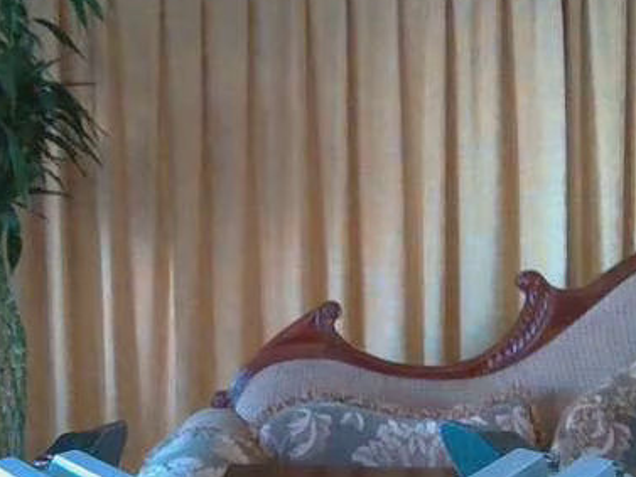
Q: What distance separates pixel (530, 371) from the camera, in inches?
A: 73 in
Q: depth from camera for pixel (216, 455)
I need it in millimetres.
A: 1462 mm
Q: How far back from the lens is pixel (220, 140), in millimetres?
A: 2456 mm
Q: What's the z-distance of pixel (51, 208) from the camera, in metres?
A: 2.46 m
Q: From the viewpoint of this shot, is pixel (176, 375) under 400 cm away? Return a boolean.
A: True
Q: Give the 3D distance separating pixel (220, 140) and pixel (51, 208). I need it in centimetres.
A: 70 cm
